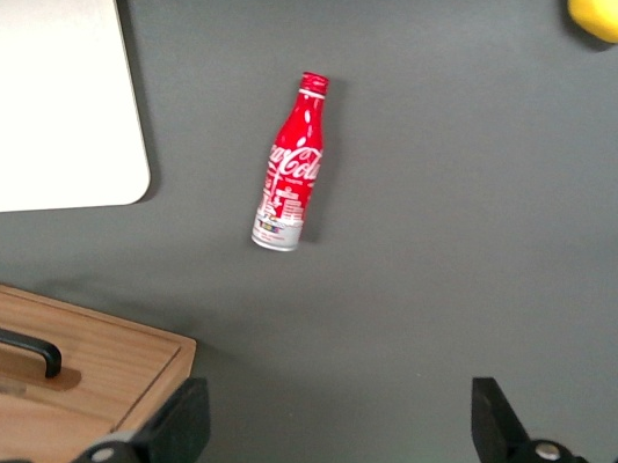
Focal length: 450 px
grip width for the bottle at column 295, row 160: 5cm
